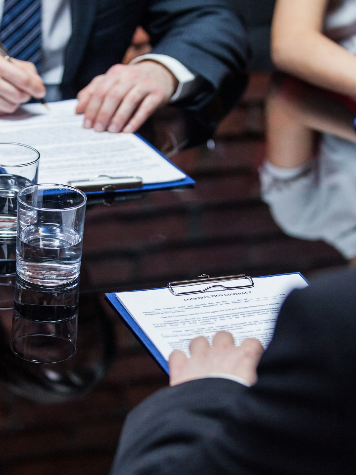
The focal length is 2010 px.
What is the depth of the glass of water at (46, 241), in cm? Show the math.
Endpoints: (52, 184), (49, 286)
Actual span ≈ 10.9 cm
Span in the image = sqrt((52 - 49)^2 + (286 - 184)^2) = 102 px
Distance from the camera = focal length * actual span / span in the image = 2010 * 10.9 / 102 = 214.8 cm
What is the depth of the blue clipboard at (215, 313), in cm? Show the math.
Endpoints: (118, 314), (307, 284)
Actual span ≈ 20.0 cm
Span in the image = sqrt((307 - 118)^2 + (314 - 284)^2) = 191 px
Distance from the camera = focal length * actual span / span in the image = 2010 * 20.0 / 191 = 210.5 cm
